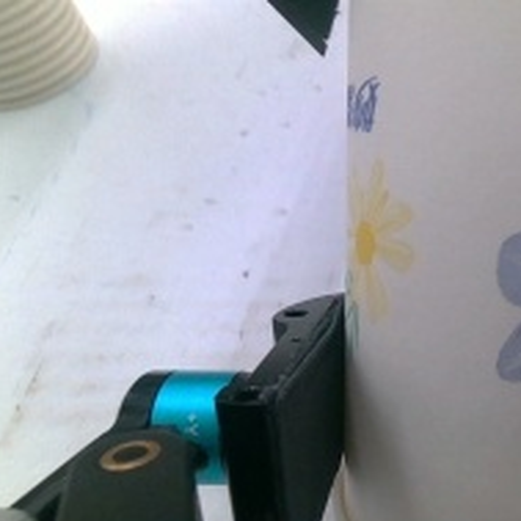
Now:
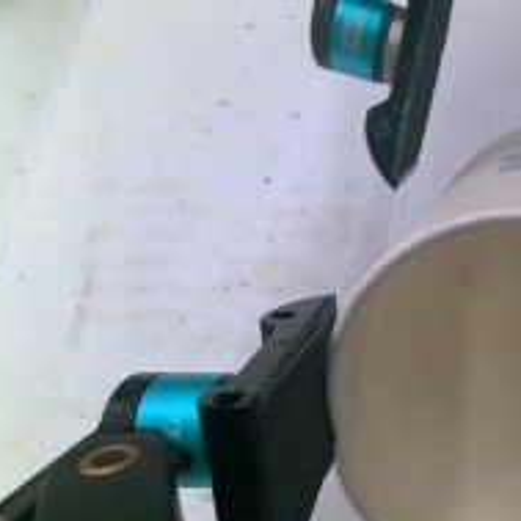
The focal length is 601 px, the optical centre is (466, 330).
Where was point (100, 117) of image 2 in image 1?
[81, 215]
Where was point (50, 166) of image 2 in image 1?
[20, 262]
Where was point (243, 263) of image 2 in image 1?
[209, 358]
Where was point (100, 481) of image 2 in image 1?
on the gripper
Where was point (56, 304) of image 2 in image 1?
out of view
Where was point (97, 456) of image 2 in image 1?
on the gripper
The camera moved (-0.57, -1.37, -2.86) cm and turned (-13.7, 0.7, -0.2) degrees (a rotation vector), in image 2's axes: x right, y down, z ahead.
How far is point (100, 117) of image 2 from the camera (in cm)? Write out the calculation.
Same point in image 1: (81, 215)
Lens distortion: small
Without the rotation = (81, 215) rotated by (13.7, -0.7, 0.2) degrees = (40, 52)
Parallax in y = 52 - 117 = -65 px
Pixels from centre = 52 - 330 = -278 px
Depth = (focal length * move down - pixels from centre * move ahead) / parallax = (601 * (-1.37) - (-278) * (-2.86)) / (-65) = (-823.37 - 795.08) / (-65) = -1618.45 / (-65) = 24.9 cm
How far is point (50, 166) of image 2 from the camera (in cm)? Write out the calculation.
Same point in image 1: (20, 262)
Lens distortion: too large to triangulate
Estimated depth ≈ 24.8 cm
